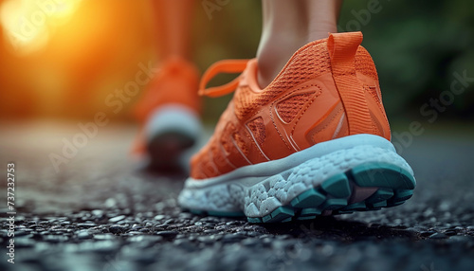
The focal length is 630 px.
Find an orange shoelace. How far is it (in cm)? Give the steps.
Position in the image: (219, 70)
Endpoints: (199, 94), (248, 60)
Apparent size = sqrt((248 - 199)^2 + (94 - 60)^2) = 60 px
Physical size ≈ 6.2 cm
Depth = focal length * physical size / apparent size = 630 * 6.2 / 60 = 65.1 cm
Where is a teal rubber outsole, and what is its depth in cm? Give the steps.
Position in the image: (340, 195)
Endpoints: (192, 212), (414, 180)
Apparent size = sqrt((414 - 192)^2 + (212 - 180)^2) = 224 px
Physical size ≈ 16.9 cm
Depth = focal length * physical size / apparent size = 630 * 16.9 / 224 = 47.5 cm
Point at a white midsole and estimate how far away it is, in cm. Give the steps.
Position in the image: (286, 176)
Endpoints: (180, 205), (392, 146)
Apparent size = sqrt((392 - 180)^2 + (205 - 146)^2) = 220 px
Physical size ≈ 17.9 cm
Depth = focal length * physical size / apparent size = 630 * 17.9 / 220 = 51.3 cm
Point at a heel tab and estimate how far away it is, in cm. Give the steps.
Position in the image: (349, 80)
Endpoints: (339, 33), (360, 133)
Apparent size = sqrt((360 - 339)^2 + (133 - 33)^2) = 102 px
Physical size ≈ 8.1 cm
Depth = focal length * physical size / apparent size = 630 * 8.1 / 102 = 50.0 cm
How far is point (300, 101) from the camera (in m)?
0.517
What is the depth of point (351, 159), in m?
0.471
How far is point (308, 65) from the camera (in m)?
0.517
